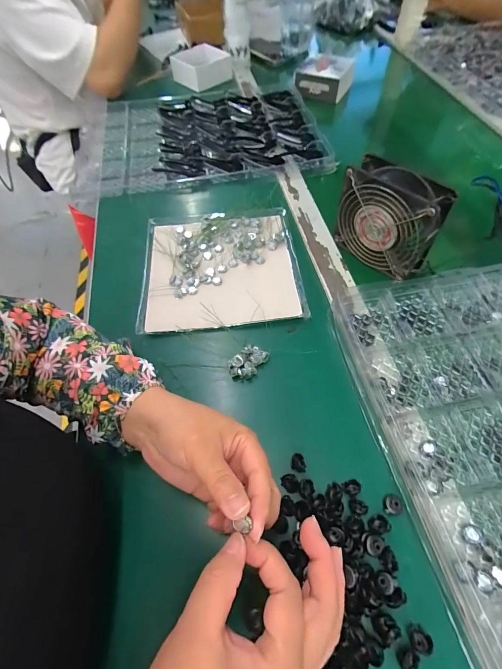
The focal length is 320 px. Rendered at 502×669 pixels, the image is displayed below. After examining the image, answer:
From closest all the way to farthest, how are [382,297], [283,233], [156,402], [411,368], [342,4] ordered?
[156,402]
[411,368]
[382,297]
[283,233]
[342,4]

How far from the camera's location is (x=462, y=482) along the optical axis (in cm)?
27.7

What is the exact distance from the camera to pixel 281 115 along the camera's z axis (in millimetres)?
652

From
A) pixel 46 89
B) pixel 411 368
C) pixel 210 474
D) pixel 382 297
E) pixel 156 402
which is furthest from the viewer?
pixel 46 89

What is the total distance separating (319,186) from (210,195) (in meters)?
0.204

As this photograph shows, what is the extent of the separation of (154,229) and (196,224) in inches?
2.45

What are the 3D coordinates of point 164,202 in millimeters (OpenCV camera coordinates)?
(-142, -217, 532)

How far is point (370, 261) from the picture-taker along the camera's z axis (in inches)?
17.50

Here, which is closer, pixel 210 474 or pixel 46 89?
pixel 210 474

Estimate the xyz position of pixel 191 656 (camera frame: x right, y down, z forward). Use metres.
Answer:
(-0.028, 0.153, 0.153)

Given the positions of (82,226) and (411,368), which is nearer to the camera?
(411,368)

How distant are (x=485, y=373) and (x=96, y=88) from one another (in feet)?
3.245

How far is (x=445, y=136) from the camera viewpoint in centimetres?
96.2

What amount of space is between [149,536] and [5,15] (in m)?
0.998

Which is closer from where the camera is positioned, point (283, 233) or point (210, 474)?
point (210, 474)

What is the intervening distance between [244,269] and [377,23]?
115.6cm

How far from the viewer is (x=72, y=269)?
1.765 m

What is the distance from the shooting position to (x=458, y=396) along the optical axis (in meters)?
0.319

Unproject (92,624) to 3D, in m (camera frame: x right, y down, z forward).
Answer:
(-0.118, 0.216, 0.240)

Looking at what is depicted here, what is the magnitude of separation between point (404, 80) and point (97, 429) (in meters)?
1.207

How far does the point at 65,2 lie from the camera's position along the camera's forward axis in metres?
0.662

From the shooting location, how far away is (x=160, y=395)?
264 mm

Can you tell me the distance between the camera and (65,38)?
68.4 cm
